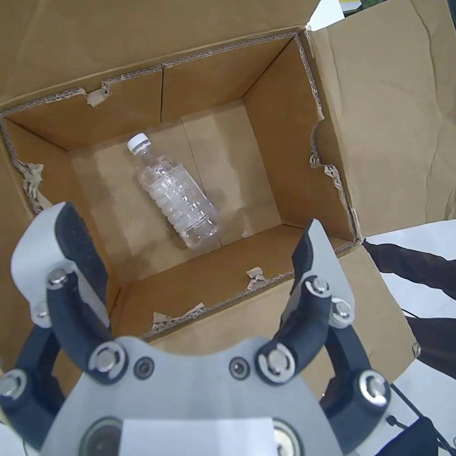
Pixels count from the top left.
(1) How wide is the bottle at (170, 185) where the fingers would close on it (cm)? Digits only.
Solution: 6.2
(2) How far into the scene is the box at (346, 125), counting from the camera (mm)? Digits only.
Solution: 226
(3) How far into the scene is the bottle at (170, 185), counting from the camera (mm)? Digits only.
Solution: 310
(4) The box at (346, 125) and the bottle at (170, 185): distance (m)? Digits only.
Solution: 0.215
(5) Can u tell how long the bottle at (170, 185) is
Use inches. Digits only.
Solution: 6.9
